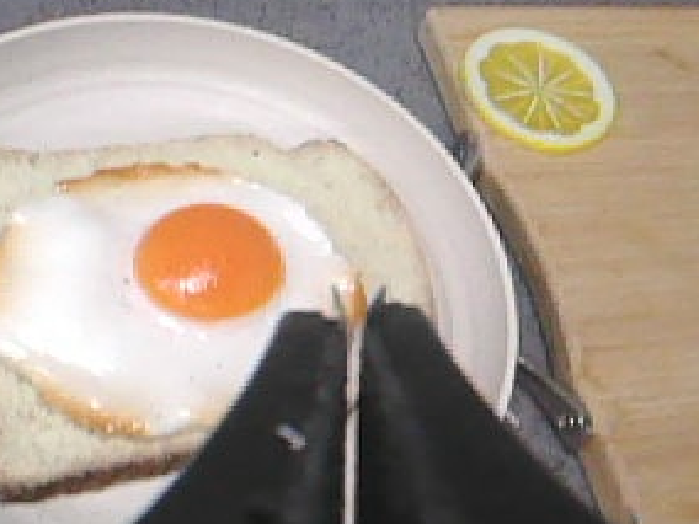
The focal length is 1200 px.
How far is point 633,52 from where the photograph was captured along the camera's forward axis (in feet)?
1.514

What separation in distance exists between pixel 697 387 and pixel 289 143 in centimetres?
14.9

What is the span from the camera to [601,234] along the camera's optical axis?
40.3cm

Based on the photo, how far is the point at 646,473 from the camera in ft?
1.167

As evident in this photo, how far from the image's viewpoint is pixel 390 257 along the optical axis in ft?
1.214

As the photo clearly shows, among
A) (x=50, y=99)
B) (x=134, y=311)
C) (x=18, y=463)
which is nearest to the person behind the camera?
(x=18, y=463)

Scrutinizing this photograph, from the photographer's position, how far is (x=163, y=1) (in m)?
0.438

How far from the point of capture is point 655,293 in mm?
395

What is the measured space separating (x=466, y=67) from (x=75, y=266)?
167 millimetres

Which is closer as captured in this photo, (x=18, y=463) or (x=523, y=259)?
(x=18, y=463)

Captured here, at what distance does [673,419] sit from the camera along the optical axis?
369mm

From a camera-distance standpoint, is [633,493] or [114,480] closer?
[114,480]

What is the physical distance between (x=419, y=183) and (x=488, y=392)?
7.5 cm

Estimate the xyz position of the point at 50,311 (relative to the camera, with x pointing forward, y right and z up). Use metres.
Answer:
(0.324, -0.079, -0.013)

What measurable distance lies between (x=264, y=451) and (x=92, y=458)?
0.753 feet

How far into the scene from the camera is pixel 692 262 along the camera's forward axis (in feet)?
1.333

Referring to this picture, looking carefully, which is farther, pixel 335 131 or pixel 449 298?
pixel 335 131

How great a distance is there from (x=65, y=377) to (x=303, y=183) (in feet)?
0.324

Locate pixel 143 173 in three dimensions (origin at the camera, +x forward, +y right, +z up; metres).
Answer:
(0.358, -0.061, 0.026)

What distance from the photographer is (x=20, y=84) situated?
379 mm

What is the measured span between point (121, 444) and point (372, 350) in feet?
0.704

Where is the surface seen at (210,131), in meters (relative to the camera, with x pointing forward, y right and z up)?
(0.396, -0.046, 0.043)

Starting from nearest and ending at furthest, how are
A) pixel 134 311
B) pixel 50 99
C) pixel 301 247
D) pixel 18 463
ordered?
pixel 18 463 < pixel 134 311 < pixel 301 247 < pixel 50 99
